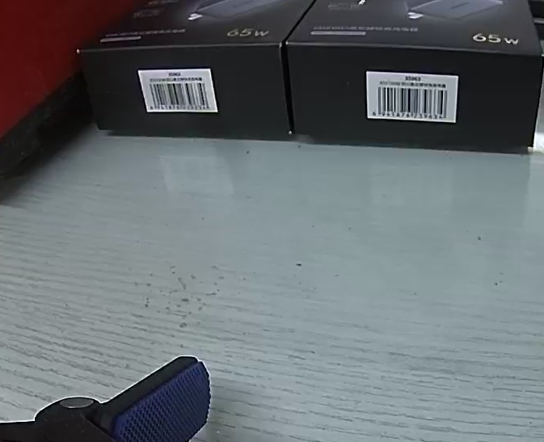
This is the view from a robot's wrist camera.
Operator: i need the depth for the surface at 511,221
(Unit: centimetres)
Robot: 20.0 centimetres
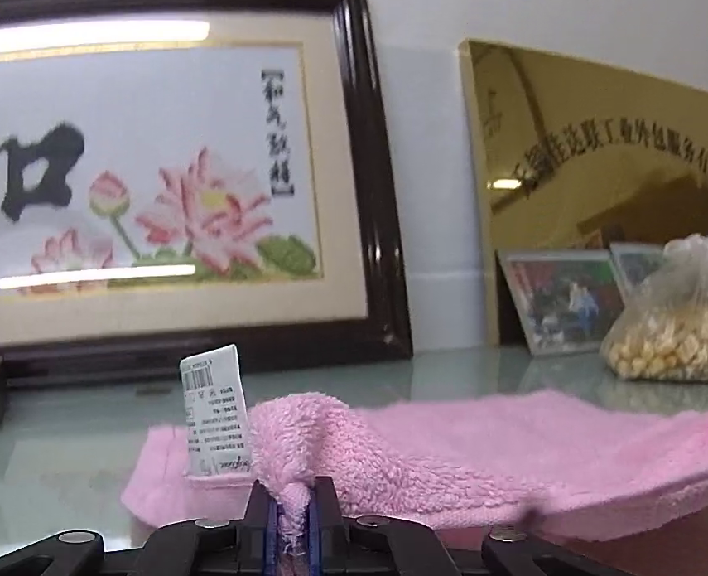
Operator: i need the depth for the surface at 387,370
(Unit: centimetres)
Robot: 63.0 centimetres
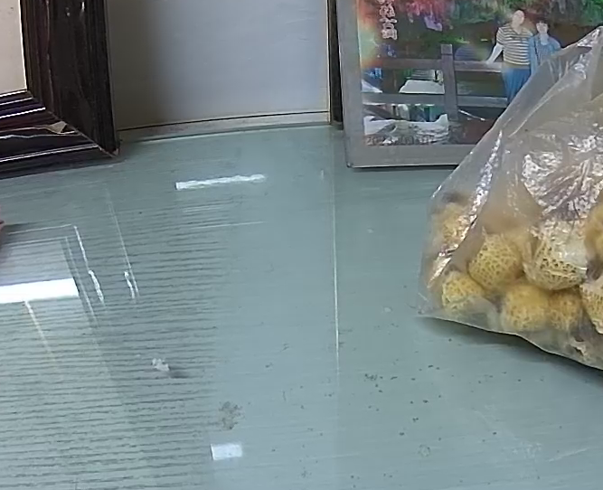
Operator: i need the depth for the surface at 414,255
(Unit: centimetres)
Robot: 26.8 centimetres
